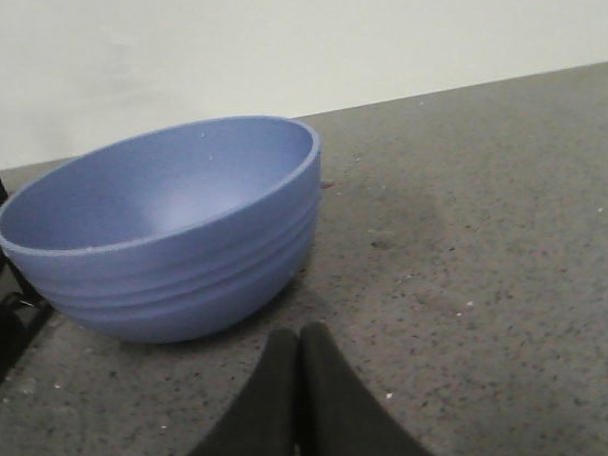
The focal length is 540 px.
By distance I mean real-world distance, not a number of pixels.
line length the spot at pixel (333, 192) to the spot at pixel (285, 259): 0.158 metres
lens-to-spot at pixel (463, 297) distance: 0.241 metres
camera range to the spot at pixel (147, 340): 0.226 metres
the spot at pixel (333, 192) distance to camera: 0.373 metres
the spot at pixel (161, 173) depth (from camera): 0.317 metres
the spot at pixel (405, 280) observed depth: 0.261 metres
estimated depth of the spot at pixel (285, 259): 0.223 metres
